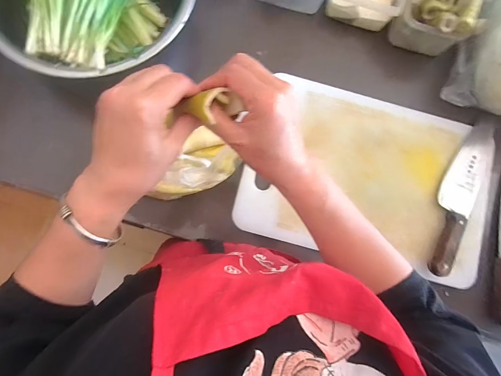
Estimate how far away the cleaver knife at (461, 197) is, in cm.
48.6
